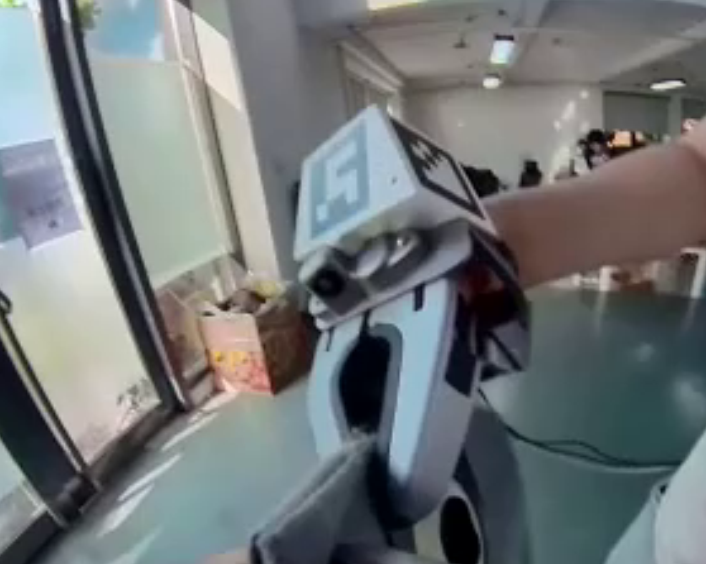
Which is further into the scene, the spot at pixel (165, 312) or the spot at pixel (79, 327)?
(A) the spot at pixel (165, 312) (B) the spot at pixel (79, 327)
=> (A) the spot at pixel (165, 312)
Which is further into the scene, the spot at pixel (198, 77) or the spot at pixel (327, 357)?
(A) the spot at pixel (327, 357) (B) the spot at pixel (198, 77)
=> (B) the spot at pixel (198, 77)
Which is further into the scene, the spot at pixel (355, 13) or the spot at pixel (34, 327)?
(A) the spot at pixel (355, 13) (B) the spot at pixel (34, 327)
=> (A) the spot at pixel (355, 13)
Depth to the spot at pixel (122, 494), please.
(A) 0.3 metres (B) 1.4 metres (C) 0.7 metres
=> (B) 1.4 metres
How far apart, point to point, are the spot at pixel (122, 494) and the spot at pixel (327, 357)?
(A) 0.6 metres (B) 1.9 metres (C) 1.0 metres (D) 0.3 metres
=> (B) 1.9 metres
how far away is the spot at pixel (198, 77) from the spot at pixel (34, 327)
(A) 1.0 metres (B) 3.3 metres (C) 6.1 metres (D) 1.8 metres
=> (D) 1.8 metres
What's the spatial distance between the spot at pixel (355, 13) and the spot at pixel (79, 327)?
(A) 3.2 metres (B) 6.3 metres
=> (A) 3.2 metres
